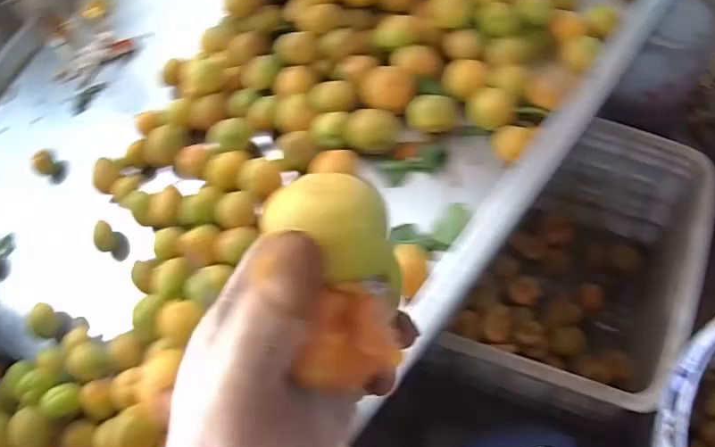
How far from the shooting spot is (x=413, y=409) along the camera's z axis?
0.745 meters

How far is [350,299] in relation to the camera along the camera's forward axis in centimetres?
20.1

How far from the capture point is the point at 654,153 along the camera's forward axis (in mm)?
655

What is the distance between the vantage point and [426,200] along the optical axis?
0.554 metres

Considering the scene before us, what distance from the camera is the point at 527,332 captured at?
2.613 ft

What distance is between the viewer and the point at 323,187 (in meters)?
0.198
